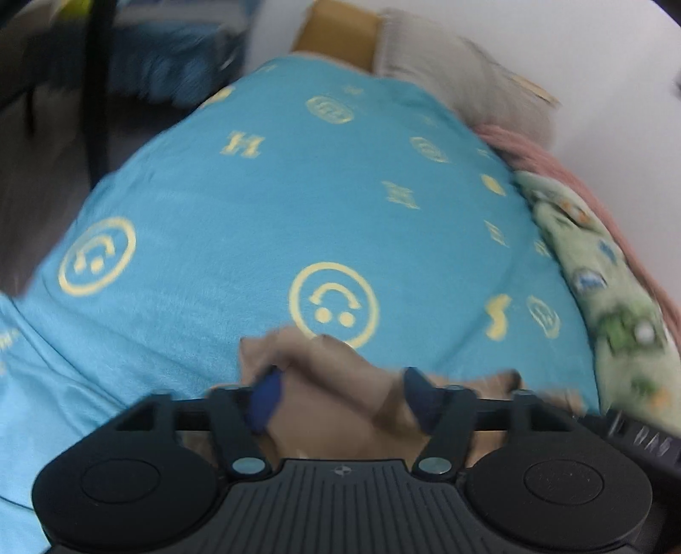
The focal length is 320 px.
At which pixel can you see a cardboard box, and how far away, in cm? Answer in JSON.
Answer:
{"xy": [336, 35], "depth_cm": 70.2}

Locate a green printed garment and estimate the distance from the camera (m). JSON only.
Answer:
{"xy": [605, 289], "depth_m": 0.462}

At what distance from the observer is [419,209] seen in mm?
379

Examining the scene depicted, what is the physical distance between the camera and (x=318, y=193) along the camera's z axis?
1.038 feet

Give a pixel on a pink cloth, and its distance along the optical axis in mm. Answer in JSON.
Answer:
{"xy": [544, 158], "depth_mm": 691}

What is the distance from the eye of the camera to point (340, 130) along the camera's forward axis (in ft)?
1.394

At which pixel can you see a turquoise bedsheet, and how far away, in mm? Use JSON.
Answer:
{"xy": [277, 205], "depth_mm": 284}

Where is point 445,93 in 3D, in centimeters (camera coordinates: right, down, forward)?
(29.5, -58.8, 73.5)

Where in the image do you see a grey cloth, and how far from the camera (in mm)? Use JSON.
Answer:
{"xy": [459, 71], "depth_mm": 708}

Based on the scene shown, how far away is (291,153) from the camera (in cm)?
34.3

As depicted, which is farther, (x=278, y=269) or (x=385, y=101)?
(x=385, y=101)

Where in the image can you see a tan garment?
[336, 383]

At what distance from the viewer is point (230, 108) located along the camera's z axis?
0.366 m

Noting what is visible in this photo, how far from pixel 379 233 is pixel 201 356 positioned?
21.1cm

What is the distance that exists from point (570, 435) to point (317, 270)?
0.718 ft

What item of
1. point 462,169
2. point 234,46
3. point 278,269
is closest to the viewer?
point 278,269

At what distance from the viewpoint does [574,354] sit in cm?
38.9

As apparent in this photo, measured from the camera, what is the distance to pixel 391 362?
23.4cm

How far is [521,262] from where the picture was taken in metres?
0.445

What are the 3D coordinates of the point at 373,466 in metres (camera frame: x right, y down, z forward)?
(0.007, 0.036, 0.061)

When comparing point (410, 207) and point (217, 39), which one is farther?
point (217, 39)

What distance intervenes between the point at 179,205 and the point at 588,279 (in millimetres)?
666

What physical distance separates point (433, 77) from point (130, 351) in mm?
944
